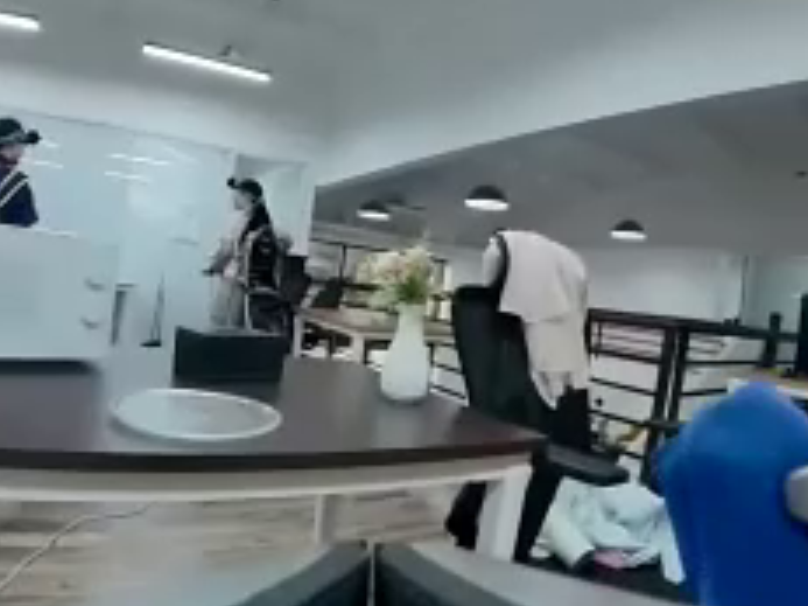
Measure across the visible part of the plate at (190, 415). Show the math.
Physical size ≈ 25.0 cm
Opposite edges: (113, 415), (278, 415)
Size in pixels = 278 - 113 = 165 px
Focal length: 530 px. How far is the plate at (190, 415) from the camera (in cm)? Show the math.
Depth = focal length · physical size / size in pixels = 530 · 25.0 / 165 = 80.3 cm
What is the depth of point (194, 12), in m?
5.28
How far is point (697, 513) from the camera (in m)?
0.22
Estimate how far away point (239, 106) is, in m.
5.80
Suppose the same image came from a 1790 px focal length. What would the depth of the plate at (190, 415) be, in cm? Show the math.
Depth = focal length · physical size / size in pixels = 1790 · 25.0 / 165 = 271.2 cm
